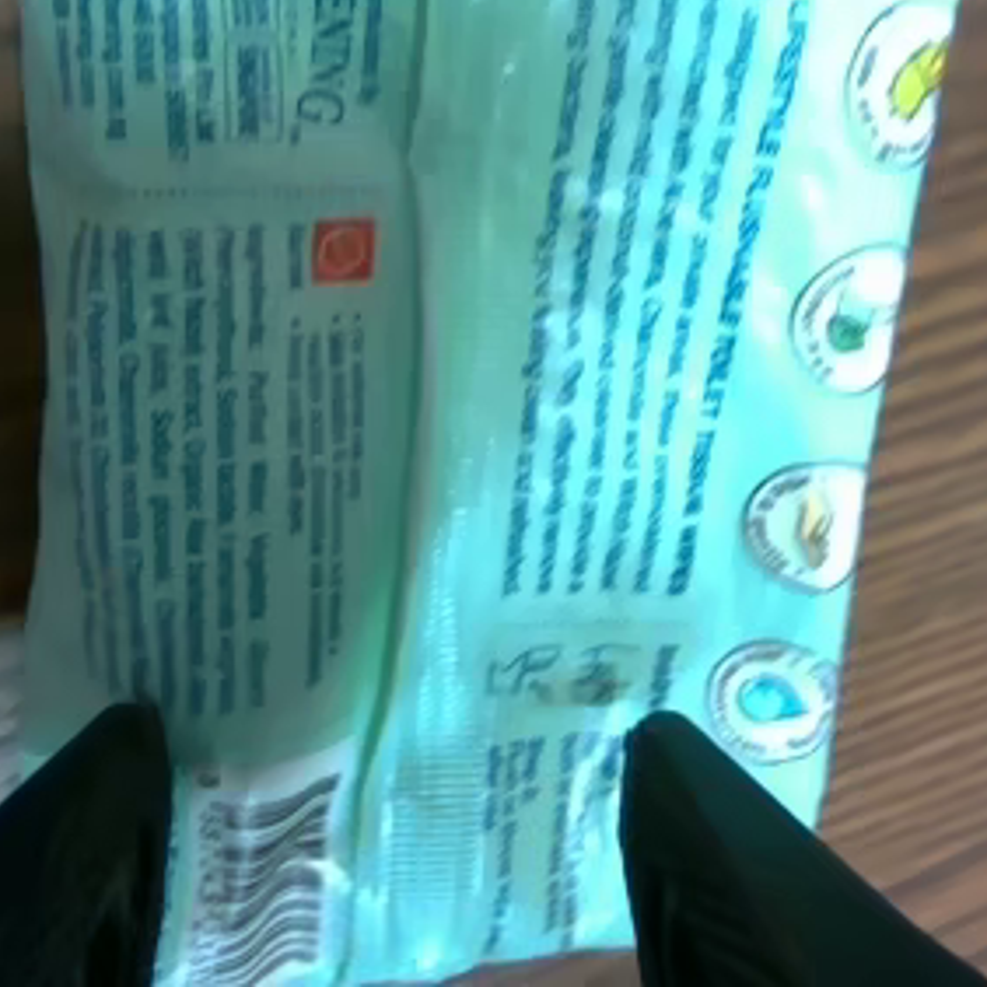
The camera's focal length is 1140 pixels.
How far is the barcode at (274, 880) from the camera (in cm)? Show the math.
True span ≈ 1.1 cm
Opposite edges: (200, 874), (322, 884)
Span in the image = √((322 - 200)² + (884 - 874)²) = 122 px
Distance = focal length · true span / span in the image = 1140 · 1.1 / 122 = 10.3 cm
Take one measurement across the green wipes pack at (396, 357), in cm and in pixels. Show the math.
True span ≈ 7.5 cm
Opposite edges: (50, 357), (887, 357)
Span in the image = 887 - 50 = 837 px
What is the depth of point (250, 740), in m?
0.099
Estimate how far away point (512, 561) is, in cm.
10.2
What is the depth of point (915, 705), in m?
0.140
